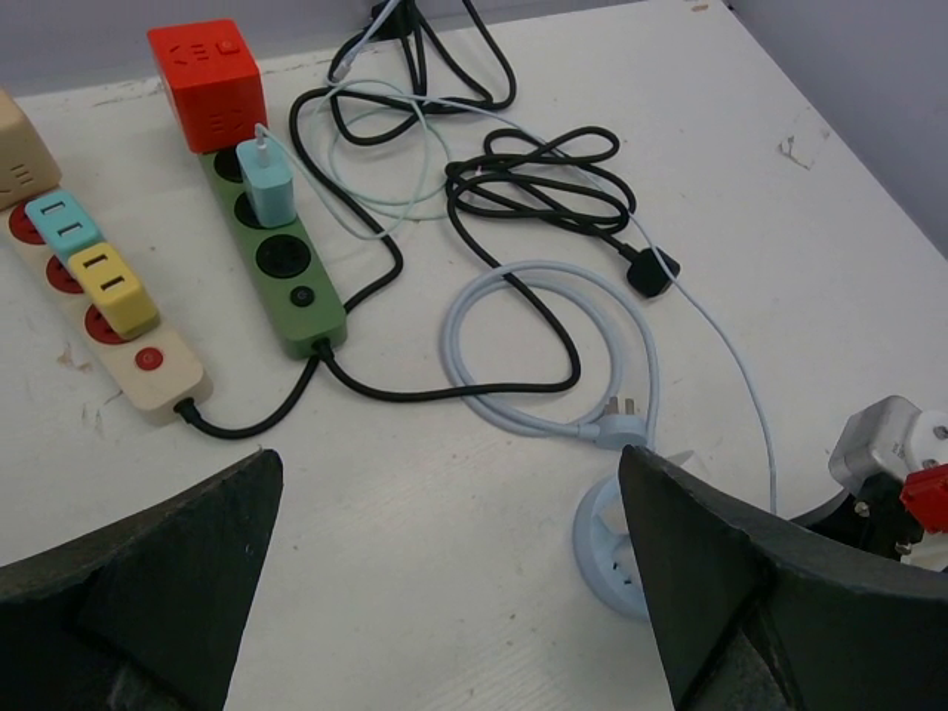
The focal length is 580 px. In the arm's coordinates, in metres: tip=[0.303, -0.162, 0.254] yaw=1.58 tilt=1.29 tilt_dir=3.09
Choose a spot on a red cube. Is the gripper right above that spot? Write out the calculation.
Red cube: pixel (209, 70)
Where the gripper would land: (387, 561)
Error right in the picture: about -0.143 m
Error up in the picture: about 0.296 m
Picture right, in the arm's axes = (cos(yaw), sin(yaw)) = (cos(1.58), sin(1.58)) = (-0.009, 1.000)
Picture up, in the arm's axes = (-sin(yaw), cos(yaw)) = (-1.000, -0.009)
Move = error right * picture right + error up * picture up = -0.143 * (-0.009, 1.000) + 0.296 * (-1.000, -0.009) = (-0.295, -0.146) m
New position = tip + move = (0.303, -0.162) + (-0.295, -0.146) = (0.008, -0.308) m
Length of the move = sqrt((-0.295)^2 + (-0.146)^2) = 0.329 m
Lined up (within 0.02 m)? 0.329 >= 0.02, so no
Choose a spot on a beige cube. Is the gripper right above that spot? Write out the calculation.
Beige cube: pixel (31, 174)
Where the gripper would land: (387, 561)
Error right in the picture: about -0.243 m
Error up in the picture: about 0.223 m
Picture right, in the arm's axes = (cos(yaw), sin(yaw)) = (cos(1.58), sin(1.58)) = (-0.009, 1.000)
Picture up, in the arm's axes = (-sin(yaw), cos(yaw)) = (-1.000, -0.009)
Move = error right * picture right + error up * picture up = -0.243 * (-0.009, 1.000) + 0.223 * (-1.000, -0.009) = (-0.221, -0.245) m
New position = tip + move = (0.303, -0.162) + (-0.221, -0.245) = (0.082, -0.407) m
Length of the move = sqrt((-0.221)^2 + (-0.245)^2) = 0.330 m
Lined up (within 0.02 m)? 0.330 >= 0.02, so no
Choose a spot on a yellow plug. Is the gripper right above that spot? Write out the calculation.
Yellow plug: pixel (99, 270)
Where the gripper would land: (387, 561)
Error right in the picture: about -0.176 m
Error up in the picture: about 0.144 m
Picture right, in the arm's axes = (cos(yaw), sin(yaw)) = (cos(1.58), sin(1.58)) = (-0.009, 1.000)
Picture up, in the arm's axes = (-sin(yaw), cos(yaw)) = (-1.000, -0.009)
Move = error right * picture right + error up * picture up = -0.176 * (-0.009, 1.000) + 0.144 * (-1.000, -0.009) = (-0.142, -0.177) m
New position = tip + move = (0.303, -0.162) + (-0.142, -0.177) = (0.161, -0.339) m
Length of the move = sqrt((-0.142)^2 + (-0.177)^2) = 0.227 m
Lined up (within 0.02 m)? 0.227 >= 0.02, so no
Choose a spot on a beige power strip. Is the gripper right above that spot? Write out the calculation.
Beige power strip: pixel (156, 369)
Where the gripper would land: (387, 561)
Error right in the picture: about -0.150 m
Error up in the picture: about 0.105 m
Picture right, in the arm's axes = (cos(yaw), sin(yaw)) = (cos(1.58), sin(1.58)) = (-0.009, 1.000)
Picture up, in the arm's axes = (-sin(yaw), cos(yaw)) = (-1.000, -0.009)
Move = error right * picture right + error up * picture up = -0.150 * (-0.009, 1.000) + 0.105 * (-1.000, -0.009) = (-0.104, -0.151) m
New position = tip + move = (0.303, -0.162) + (-0.104, -0.151) = (0.199, -0.313) m
Length of the move = sqrt((-0.104)^2 + (-0.151)^2) = 0.183 m
Lined up (within 0.02 m)? 0.183 >= 0.02, so no
